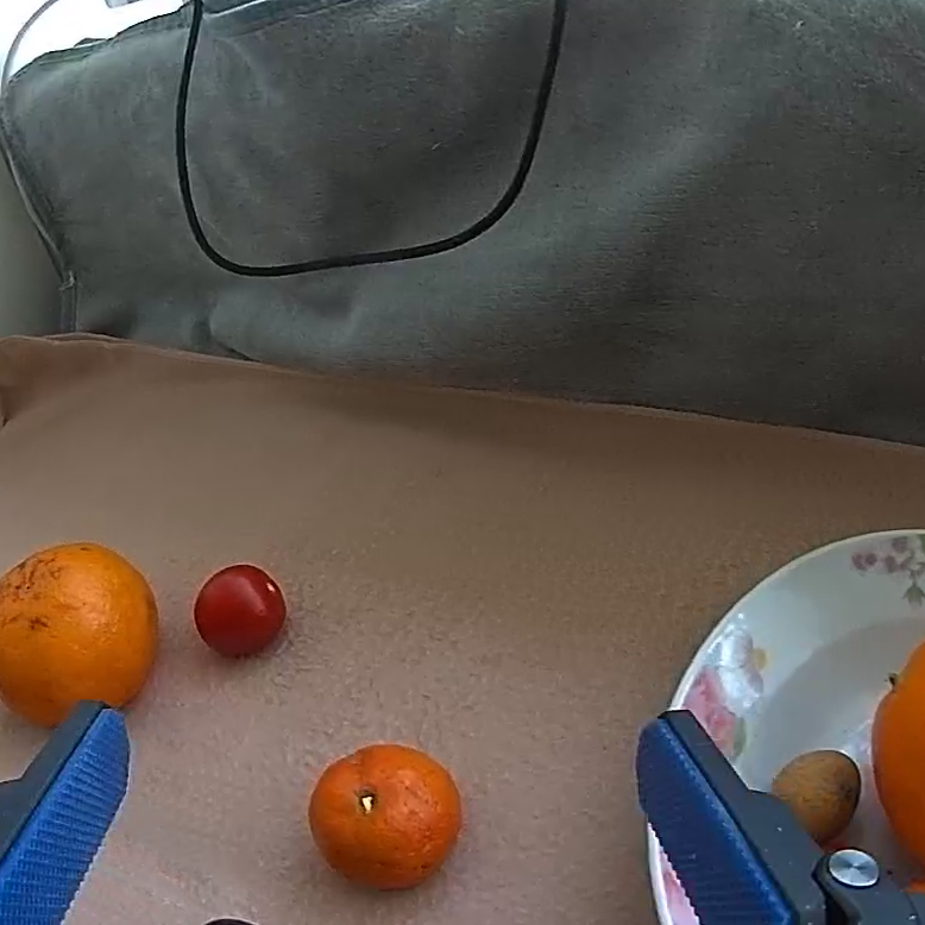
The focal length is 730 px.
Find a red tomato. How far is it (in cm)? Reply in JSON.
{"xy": [237, 606], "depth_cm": 25.0}
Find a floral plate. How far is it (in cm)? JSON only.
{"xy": [791, 671], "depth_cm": 18.2}
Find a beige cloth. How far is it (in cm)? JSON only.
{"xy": [501, 574], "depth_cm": 25.5}
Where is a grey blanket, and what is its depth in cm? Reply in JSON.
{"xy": [824, 188], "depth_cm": 17.2}
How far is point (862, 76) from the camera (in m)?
0.144
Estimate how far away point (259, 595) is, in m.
0.252
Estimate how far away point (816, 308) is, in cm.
20.1
